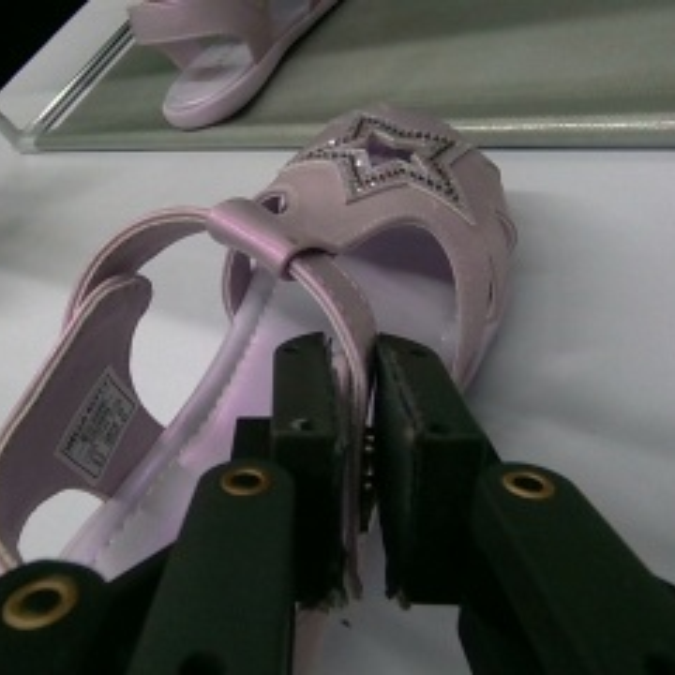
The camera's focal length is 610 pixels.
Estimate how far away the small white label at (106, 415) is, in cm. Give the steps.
True span ≈ 2.0 cm
Opposite edges: (77, 465), (123, 387)
Apparent span = √((123 − 77)² + (465 − 387)²) = 91 px
Depth = focal length × true span / apparent span = 610 × 2.0 / 91 = 13.4 cm
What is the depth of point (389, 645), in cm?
14.2
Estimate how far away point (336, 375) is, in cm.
9.2
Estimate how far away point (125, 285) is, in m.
0.125
